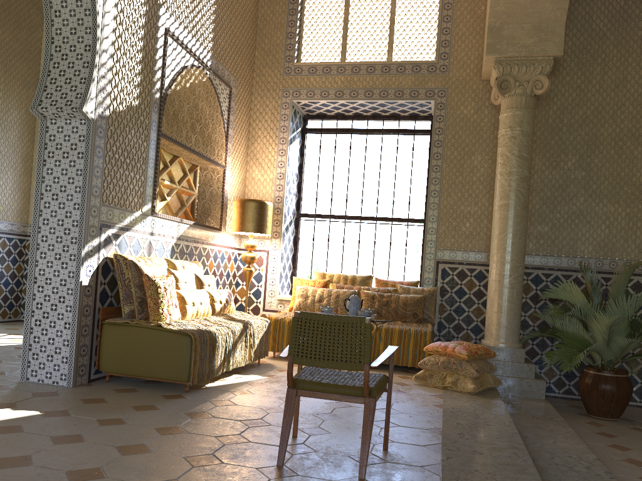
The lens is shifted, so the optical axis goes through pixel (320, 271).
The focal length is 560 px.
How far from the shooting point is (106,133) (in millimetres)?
6730

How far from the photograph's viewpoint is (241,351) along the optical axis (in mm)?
7894

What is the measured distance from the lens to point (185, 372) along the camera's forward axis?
21.3ft

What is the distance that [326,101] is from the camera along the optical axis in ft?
36.2

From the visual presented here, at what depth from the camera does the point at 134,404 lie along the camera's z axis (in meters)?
5.83

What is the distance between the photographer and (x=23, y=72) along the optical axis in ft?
39.3

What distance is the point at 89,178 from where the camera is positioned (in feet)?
21.0

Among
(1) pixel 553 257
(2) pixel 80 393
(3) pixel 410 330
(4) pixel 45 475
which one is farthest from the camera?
(1) pixel 553 257

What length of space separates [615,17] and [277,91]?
6.30 m

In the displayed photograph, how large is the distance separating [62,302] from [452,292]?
670 centimetres

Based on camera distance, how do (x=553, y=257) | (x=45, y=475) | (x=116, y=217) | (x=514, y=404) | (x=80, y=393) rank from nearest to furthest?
1. (x=45, y=475)
2. (x=80, y=393)
3. (x=116, y=217)
4. (x=514, y=404)
5. (x=553, y=257)

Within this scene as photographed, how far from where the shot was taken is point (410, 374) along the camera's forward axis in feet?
29.9

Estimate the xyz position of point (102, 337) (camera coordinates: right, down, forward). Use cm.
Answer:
(-265, 81, 673)

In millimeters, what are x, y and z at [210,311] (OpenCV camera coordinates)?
(-1609, 587, 8118)

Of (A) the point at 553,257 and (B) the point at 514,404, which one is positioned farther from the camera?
(A) the point at 553,257

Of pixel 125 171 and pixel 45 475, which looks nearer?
pixel 45 475

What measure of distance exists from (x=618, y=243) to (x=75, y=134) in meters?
8.77

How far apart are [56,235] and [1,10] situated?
7679 mm

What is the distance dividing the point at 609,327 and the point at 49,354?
742 centimetres

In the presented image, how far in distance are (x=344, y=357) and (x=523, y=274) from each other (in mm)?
6096

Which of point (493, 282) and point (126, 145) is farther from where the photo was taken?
point (493, 282)

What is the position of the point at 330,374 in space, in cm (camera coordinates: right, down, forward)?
(8, 89, 478)

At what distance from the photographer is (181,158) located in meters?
9.14
